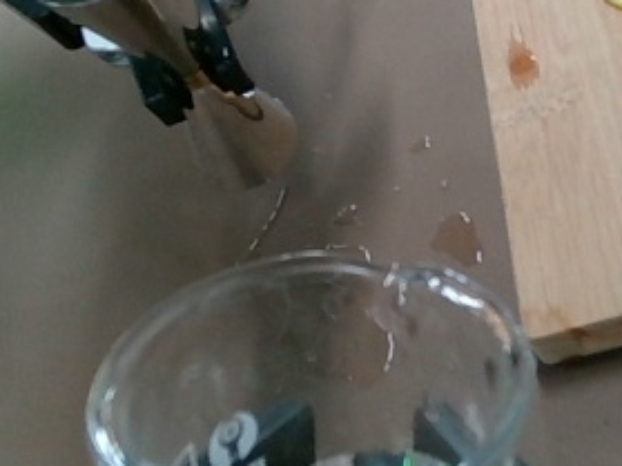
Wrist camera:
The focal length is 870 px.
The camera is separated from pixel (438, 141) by 347 mm.
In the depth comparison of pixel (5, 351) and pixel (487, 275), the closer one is pixel (487, 275).
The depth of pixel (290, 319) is 139 mm.
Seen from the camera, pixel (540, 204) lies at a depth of 278 mm.
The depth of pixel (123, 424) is 116 mm.
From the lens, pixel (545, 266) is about 263 mm away.
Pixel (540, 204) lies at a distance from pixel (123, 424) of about 192 mm.
